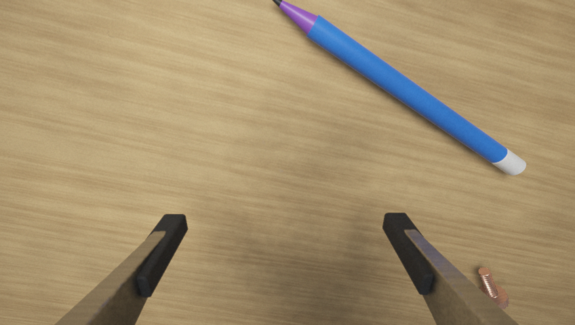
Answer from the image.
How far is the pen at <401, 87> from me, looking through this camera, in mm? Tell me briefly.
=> In this image, the depth of the pen at <401, 87> is roughly 110 millimetres.
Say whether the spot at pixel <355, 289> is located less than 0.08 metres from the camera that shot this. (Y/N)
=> N
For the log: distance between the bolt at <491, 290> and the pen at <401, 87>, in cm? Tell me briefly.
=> As the crow flies, the bolt at <491, 290> to the pen at <401, 87> is 14.1 centimetres.
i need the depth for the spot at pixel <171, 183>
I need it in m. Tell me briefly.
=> The range from the camera to the spot at pixel <171, 183> is 0.137 metres.
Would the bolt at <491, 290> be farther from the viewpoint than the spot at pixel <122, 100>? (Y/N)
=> Y
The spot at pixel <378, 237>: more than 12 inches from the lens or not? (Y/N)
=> N
